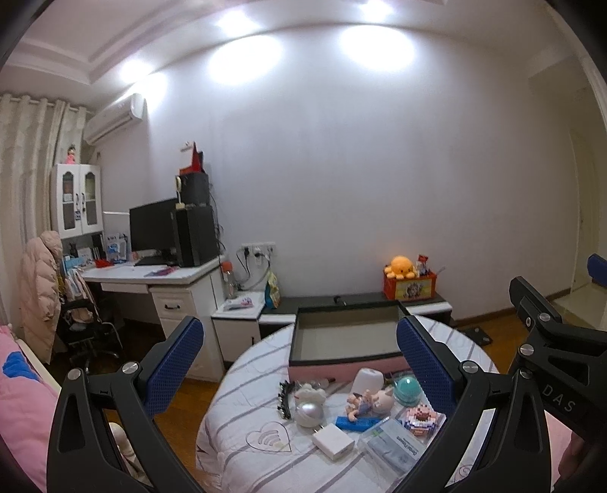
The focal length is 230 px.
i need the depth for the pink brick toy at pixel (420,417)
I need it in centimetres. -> Roughly 25.3 cm
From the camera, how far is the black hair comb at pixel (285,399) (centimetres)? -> Roughly 34.4 cm
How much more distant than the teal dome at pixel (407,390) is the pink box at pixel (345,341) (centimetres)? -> Roughly 21.4 cm
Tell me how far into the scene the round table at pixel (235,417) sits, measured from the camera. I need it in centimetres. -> Roughly 30.6 cm
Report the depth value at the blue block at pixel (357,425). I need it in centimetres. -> Roughly 26.6 cm
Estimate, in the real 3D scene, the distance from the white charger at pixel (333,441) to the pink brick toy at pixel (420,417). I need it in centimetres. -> Roughly 14.2 cm
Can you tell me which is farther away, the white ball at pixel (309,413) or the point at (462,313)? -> The point at (462,313)
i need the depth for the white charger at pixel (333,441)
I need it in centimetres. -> Roughly 23.5 cm
